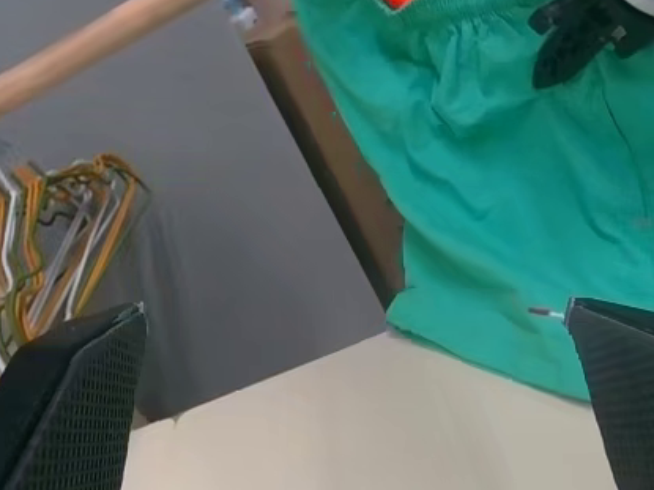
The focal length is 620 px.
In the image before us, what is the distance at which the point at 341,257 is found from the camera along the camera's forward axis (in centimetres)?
83.2

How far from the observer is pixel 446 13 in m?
0.429

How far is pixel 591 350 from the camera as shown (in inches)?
3.84

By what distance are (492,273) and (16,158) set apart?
1.216ft

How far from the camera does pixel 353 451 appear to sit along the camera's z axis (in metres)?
0.431

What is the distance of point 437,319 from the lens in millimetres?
473

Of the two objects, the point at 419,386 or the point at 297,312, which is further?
the point at 297,312

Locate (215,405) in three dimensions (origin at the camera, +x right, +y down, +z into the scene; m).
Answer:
(-0.103, 0.149, 0.566)

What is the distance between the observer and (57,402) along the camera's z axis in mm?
68

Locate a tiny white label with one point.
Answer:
[560,315]

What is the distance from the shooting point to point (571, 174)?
0.438 meters

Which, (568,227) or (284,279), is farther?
(284,279)

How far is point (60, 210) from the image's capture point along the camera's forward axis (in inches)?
23.97

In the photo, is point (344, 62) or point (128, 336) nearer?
point (128, 336)

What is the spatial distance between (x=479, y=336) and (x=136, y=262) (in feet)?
1.462

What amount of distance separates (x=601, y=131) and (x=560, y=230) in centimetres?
7.2

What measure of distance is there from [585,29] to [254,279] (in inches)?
20.40

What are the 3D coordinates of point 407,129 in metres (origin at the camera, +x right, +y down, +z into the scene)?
(0.057, -0.082, 0.450)
